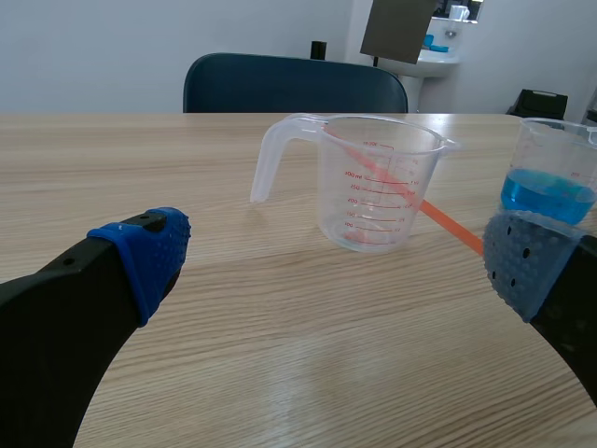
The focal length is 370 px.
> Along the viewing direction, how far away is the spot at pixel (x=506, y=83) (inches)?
90.9
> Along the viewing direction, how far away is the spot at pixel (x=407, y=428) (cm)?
16.5
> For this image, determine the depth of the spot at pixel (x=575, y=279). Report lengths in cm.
8.0
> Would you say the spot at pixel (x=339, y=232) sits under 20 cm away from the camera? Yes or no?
No.
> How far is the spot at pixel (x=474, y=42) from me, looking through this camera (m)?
2.233
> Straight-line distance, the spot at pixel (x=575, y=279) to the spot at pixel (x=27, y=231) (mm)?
317
